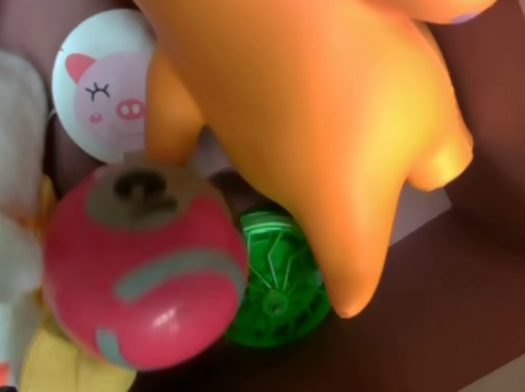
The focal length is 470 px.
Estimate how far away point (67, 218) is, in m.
0.124
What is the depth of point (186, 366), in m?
0.206
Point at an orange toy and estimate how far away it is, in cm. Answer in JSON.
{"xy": [295, 66], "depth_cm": 10.7}
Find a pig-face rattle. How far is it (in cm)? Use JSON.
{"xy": [147, 270], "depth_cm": 11.4}
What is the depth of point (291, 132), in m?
0.114
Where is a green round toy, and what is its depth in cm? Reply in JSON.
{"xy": [285, 302], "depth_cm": 17.1}
